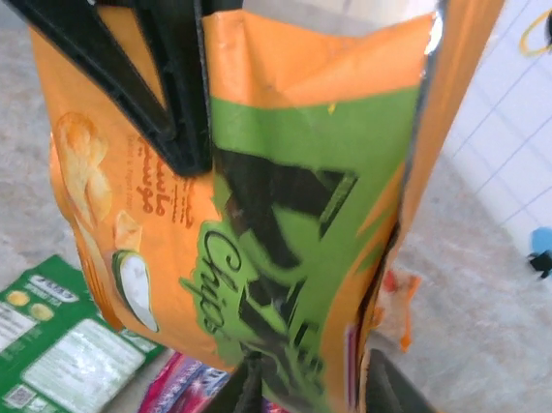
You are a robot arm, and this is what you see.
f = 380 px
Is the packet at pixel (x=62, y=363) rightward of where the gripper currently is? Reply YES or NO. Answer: NO.
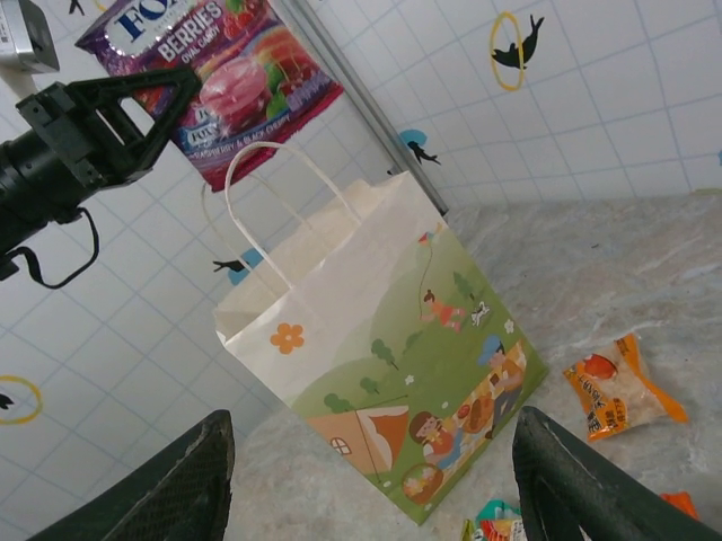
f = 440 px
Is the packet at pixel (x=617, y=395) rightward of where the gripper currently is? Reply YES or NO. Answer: YES.
